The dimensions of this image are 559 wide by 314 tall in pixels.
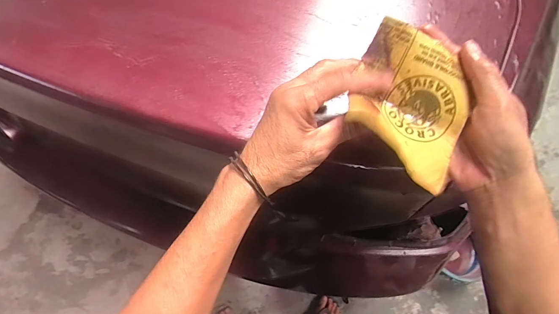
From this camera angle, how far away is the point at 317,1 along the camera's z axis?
428 millimetres

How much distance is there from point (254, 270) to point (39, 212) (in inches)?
51.87

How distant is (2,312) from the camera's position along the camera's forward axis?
131.2 cm

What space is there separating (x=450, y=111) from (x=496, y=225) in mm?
118

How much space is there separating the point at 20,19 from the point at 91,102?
161mm

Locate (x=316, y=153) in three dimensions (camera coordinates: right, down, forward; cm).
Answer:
(3.4, -0.3, 28.5)

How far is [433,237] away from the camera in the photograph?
61.3cm

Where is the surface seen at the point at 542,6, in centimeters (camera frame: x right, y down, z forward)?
(35.3, -20.2, 41.8)

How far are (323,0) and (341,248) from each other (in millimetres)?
478

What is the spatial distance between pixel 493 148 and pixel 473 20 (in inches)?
9.19

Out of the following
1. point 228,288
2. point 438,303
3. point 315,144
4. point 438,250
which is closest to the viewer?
point 315,144

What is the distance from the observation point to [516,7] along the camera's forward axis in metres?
0.41

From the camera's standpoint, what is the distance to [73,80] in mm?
386

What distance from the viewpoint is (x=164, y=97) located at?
1.255ft

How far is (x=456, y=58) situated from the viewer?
0.29 metres

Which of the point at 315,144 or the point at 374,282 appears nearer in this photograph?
the point at 315,144

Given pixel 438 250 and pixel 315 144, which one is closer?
pixel 315 144

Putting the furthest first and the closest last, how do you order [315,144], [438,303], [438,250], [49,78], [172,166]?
1. [438,303]
2. [438,250]
3. [172,166]
4. [49,78]
5. [315,144]

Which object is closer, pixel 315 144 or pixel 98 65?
pixel 315 144

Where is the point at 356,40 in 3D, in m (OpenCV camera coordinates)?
(0.095, -0.143, 0.380)

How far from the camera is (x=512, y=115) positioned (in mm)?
263

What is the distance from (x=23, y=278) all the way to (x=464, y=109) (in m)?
1.81

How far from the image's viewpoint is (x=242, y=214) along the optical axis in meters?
0.29
